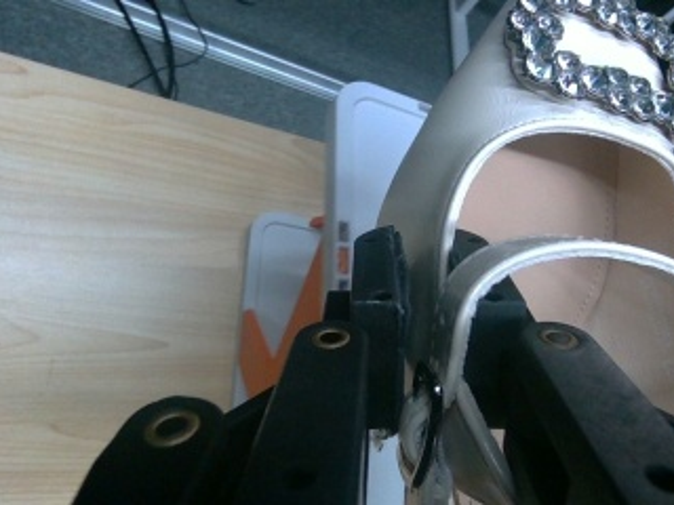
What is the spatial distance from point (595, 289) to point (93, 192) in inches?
12.57

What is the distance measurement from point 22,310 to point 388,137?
0.798ft

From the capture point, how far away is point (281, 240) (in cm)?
36.8

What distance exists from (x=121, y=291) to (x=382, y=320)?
28.1cm

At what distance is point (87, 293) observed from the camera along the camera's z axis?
30.8cm

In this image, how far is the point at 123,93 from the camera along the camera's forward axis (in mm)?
365

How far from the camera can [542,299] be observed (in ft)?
0.476

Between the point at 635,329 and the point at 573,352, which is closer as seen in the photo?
the point at 573,352

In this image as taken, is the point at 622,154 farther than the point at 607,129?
Yes

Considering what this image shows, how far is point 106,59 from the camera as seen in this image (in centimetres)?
104.9

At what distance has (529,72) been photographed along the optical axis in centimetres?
11.3

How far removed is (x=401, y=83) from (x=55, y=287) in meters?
1.300

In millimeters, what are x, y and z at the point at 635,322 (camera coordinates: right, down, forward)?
(102, 24, 147)

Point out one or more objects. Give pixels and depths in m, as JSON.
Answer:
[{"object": "shoe", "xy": [561, 198], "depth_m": 0.152}]

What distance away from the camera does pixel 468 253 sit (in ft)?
0.306

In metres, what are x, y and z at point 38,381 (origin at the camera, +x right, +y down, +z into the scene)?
(-0.174, 0.076, 0.282)

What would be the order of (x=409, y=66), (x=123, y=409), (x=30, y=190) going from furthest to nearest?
(x=409, y=66), (x=30, y=190), (x=123, y=409)

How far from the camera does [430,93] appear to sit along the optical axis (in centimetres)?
145.7
